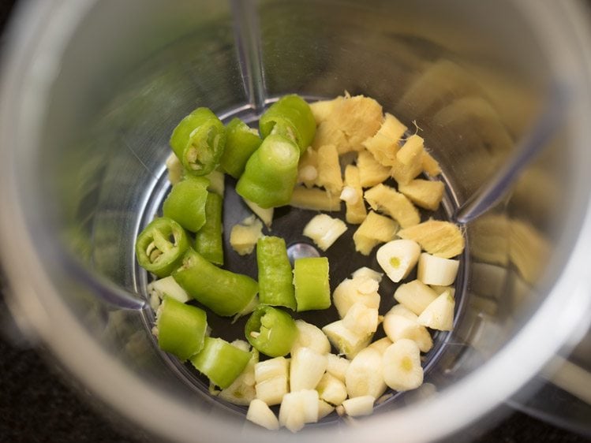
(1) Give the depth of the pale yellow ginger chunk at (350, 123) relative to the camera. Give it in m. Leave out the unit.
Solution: 0.291
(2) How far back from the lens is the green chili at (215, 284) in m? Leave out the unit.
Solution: 0.273
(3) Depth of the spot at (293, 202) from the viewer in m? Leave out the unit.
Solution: 0.296
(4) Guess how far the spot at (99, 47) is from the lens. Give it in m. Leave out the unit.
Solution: 0.251
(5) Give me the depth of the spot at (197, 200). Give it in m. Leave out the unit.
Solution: 0.276
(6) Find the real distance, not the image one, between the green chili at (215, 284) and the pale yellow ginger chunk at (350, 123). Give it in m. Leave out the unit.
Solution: 0.061
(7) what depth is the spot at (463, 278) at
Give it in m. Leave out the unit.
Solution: 0.294
